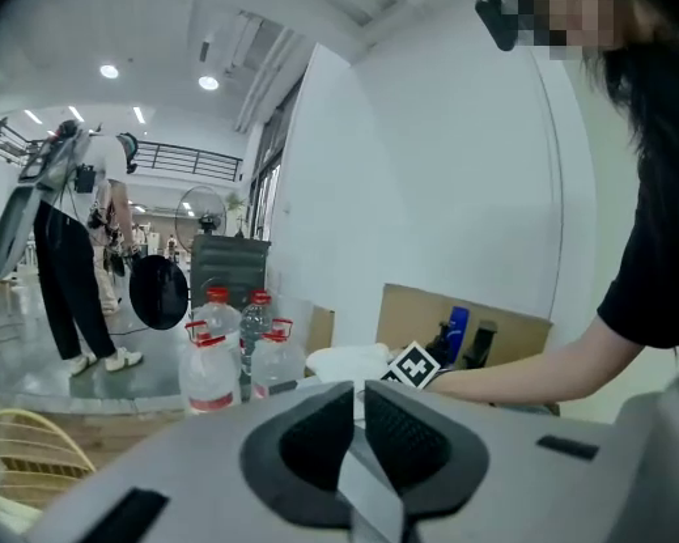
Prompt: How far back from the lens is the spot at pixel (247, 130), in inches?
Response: 218.8 in

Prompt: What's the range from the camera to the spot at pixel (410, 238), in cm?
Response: 76.5 cm

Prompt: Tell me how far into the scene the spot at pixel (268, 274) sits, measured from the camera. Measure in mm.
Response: 2233 mm

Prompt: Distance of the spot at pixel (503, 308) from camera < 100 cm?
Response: yes

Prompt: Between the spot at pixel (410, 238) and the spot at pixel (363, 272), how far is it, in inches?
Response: 12.0 in

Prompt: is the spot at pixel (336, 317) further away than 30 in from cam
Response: yes

